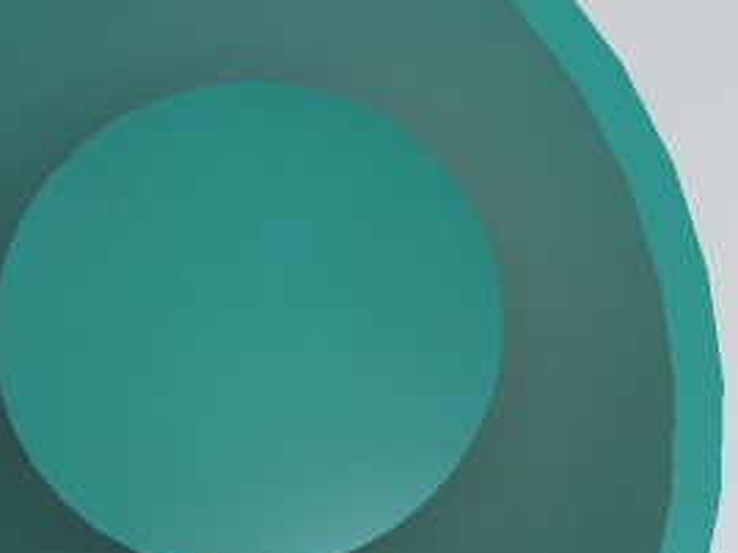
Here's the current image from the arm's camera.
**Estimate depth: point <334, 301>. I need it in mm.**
Around 156 mm.

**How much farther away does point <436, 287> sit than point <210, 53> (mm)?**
About 21 mm.

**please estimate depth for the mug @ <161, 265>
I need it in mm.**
About 156 mm from the camera.

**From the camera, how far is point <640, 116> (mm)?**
It's 59 mm away.

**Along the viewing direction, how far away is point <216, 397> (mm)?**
Point <216, 397> sits about 157 mm away.

